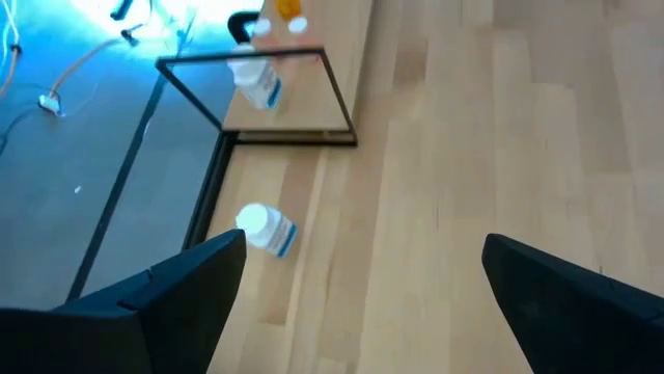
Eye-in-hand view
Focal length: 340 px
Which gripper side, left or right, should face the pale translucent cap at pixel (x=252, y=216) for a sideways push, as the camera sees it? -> Left
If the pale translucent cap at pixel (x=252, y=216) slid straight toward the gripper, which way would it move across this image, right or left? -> Right
